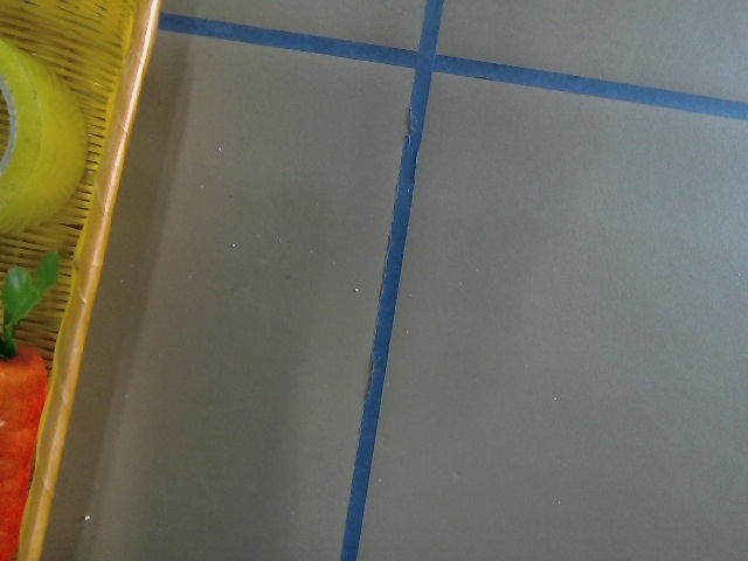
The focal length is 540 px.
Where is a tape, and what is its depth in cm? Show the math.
Pixel: (42, 164)
Edge pixels: (43, 63), (43, 220)
Size in pixels = 220 - 63 = 157 px
Actual size ~ 8.4 cm
Distance from the camera = focal length * actual size / size in pixels = 540 * 8.4 / 157 = 28.9 cm
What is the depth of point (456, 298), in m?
0.323
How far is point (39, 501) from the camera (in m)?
0.263
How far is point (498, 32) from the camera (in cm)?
31.8
